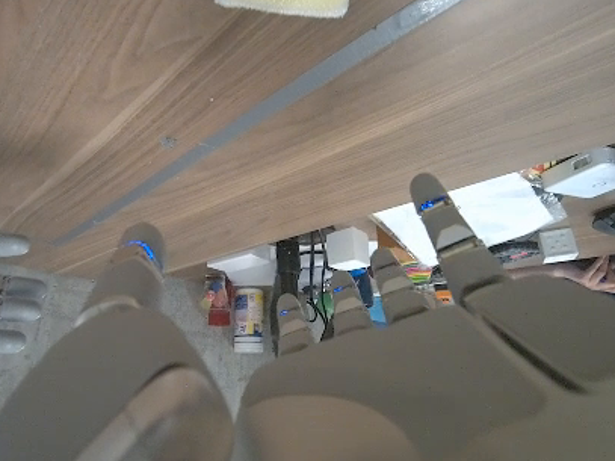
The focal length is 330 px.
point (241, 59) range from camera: 25cm
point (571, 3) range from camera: 24cm
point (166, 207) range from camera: 45cm
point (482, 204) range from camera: 58cm
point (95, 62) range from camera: 23cm
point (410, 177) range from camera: 42cm
